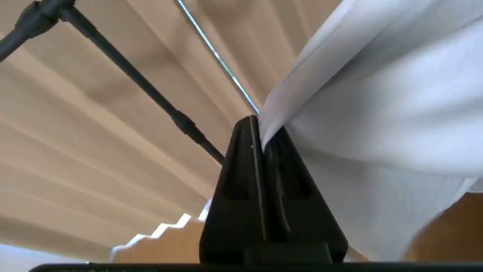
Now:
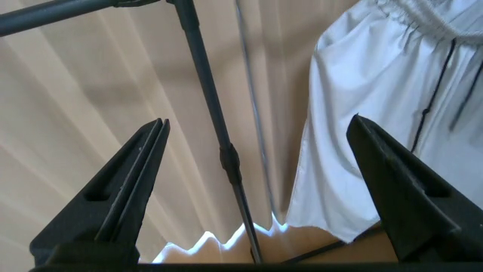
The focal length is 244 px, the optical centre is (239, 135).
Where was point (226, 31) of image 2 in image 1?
[170, 12]
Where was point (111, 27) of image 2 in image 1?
[81, 39]
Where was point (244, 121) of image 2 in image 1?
[225, 85]
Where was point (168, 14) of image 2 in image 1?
[119, 14]
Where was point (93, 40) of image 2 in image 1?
[74, 53]
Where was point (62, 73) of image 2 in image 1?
[66, 85]
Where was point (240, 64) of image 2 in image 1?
[196, 37]
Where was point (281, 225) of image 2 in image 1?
hidden
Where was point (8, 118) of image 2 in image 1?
[49, 126]
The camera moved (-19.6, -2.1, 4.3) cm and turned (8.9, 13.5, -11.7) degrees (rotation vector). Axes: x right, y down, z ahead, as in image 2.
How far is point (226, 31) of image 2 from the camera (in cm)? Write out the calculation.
Match in image 1: (170, 12)
Lens distortion: small
With the camera's turn undone = (170, 12) rotated by (-8.9, -13.5, 11.7) degrees = (134, 31)
Disparity in x = 134 - 226 = -92 px
Pixels from centre = 134 - 239 = -105 px
Depth = (focal length * move right - pixels from centre * move ahead) / disparity = (244 * (-19.6) - (-105) * 4.3) / (-92) = (-4782.4 - (-451.5)) / (-92) = -4330.9 / (-92) = 47.1 cm
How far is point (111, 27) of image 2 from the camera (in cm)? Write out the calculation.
Match in image 1: (81, 39)
Lens distortion: small
With the camera's turn undone = (81, 39) rotated by (-8.9, -13.5, 11.7) degrees = (22, 27)
Disparity in x = 22 - 111 = -89 px
Pixels from centre = 22 - 239 = -217 px
Depth = (focal length * move right - pixels from centre * move ahead) / disparity = (244 * (-19.6) - (-217) * 4.3) / (-89) = (-4782.4 - (-933.1)) / (-89) = -3849.3 / (-89) = 43.3 cm
